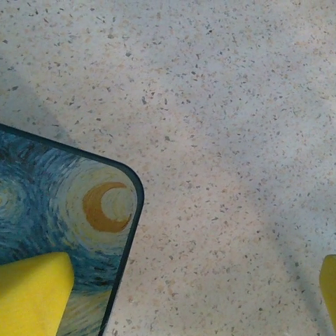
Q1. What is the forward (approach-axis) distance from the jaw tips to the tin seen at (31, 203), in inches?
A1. 0.5

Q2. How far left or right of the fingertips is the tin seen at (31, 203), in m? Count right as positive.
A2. -0.059

